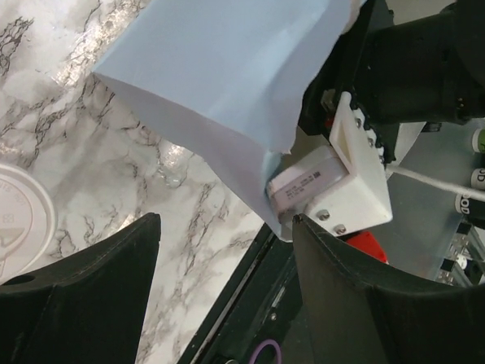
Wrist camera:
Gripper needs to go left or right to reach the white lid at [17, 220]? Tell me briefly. From the hand's current position, the white lid at [17, 220] is to the left.
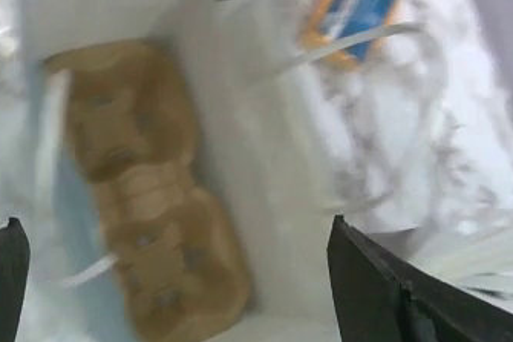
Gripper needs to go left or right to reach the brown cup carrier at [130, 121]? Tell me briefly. From the hand's current position, the brown cup carrier at [130, 121] is to the left.
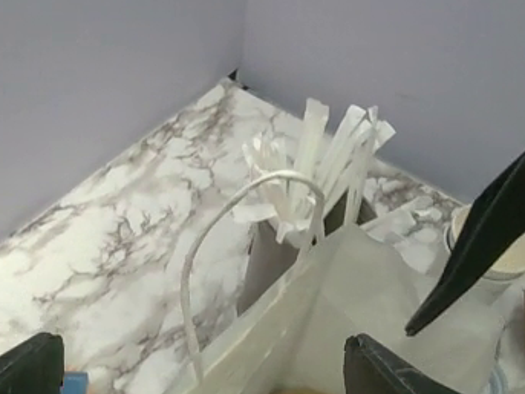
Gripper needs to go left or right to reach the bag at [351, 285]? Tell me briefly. From the hand's current position, the bag at [351, 285] is to the right.
